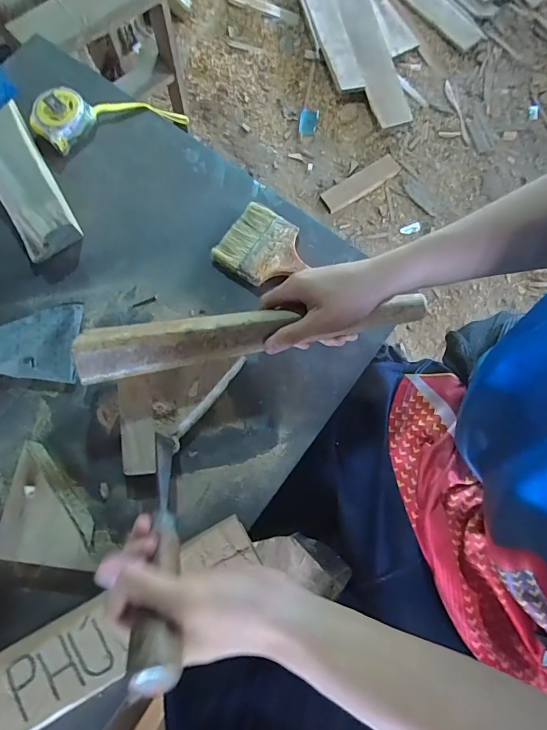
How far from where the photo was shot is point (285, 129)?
151.3 centimetres

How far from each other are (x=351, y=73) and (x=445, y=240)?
4.869 feet

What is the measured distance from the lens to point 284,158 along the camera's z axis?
1453 mm

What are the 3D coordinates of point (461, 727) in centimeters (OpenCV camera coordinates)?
(11.8, 22.6, 25.8)

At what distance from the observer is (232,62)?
1.56m

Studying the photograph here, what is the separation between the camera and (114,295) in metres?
0.49

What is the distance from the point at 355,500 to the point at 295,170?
1284mm

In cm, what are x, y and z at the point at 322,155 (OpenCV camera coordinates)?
(17.5, -74.4, 147.4)

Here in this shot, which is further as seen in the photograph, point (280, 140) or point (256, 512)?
point (280, 140)

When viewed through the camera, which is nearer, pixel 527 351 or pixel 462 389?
pixel 527 351

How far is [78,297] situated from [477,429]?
1.505 feet

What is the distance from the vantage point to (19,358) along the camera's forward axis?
0.46 m

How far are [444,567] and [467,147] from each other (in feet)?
5.03

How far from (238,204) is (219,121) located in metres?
1.17

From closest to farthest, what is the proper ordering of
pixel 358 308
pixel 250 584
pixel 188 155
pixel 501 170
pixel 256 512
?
pixel 250 584 → pixel 358 308 → pixel 256 512 → pixel 188 155 → pixel 501 170

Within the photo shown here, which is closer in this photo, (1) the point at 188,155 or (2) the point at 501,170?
(1) the point at 188,155

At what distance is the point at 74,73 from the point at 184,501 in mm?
586

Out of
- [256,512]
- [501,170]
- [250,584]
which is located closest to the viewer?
[250,584]

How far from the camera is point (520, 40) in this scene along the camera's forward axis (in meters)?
1.57

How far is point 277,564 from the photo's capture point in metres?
1.05

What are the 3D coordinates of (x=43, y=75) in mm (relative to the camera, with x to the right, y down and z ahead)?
(-316, -397, 567)

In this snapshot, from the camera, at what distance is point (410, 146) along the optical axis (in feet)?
4.78

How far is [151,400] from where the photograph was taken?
0.45 meters
